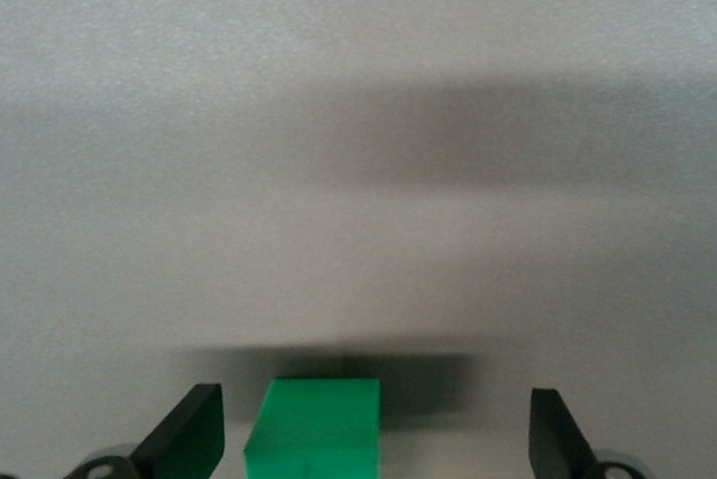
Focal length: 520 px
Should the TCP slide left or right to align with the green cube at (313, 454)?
left

